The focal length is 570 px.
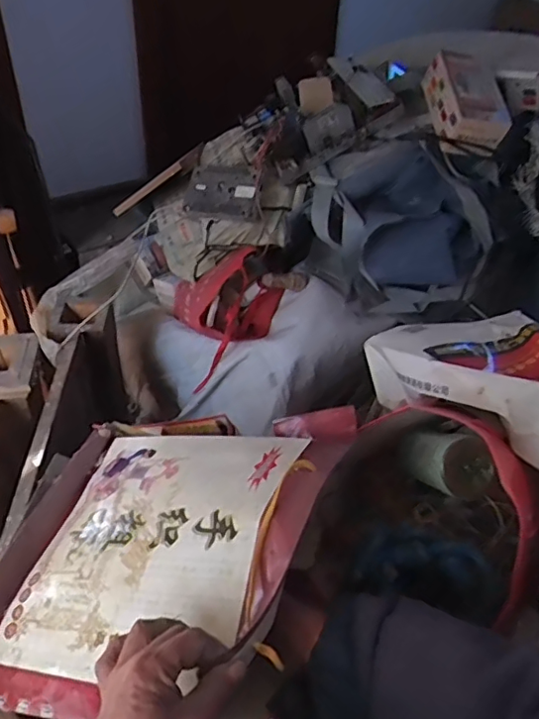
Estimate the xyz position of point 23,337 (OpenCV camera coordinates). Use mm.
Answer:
(-539, -49, 1256)

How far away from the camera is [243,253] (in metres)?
1.320

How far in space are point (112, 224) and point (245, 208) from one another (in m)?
0.443

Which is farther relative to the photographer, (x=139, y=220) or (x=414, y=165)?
(x=139, y=220)

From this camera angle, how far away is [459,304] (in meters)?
1.320

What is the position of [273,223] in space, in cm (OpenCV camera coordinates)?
(1.0, -30.7, 129.3)

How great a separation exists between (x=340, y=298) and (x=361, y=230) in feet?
0.688

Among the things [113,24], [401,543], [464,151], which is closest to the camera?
[401,543]

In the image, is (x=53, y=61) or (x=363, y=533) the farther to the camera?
(x=53, y=61)

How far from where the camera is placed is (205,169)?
1281mm

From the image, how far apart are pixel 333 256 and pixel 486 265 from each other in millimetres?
339

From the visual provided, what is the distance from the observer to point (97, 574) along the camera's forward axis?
57.8 centimetres

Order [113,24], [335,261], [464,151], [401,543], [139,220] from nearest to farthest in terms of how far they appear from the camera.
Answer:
[401,543] < [464,151] < [335,261] < [139,220] < [113,24]

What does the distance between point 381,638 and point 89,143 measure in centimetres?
201.2

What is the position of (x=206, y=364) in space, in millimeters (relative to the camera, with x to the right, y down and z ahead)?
(-153, 13, 1392)

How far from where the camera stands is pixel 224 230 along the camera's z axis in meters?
1.289

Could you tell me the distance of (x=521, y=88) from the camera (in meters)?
1.211

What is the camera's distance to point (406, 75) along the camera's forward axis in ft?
4.530

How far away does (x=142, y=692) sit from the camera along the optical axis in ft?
1.221

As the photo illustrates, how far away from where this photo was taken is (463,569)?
0.570m

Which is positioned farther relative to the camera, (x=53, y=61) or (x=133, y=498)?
(x=53, y=61)

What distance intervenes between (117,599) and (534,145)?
4.139ft

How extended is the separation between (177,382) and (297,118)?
71.1 cm
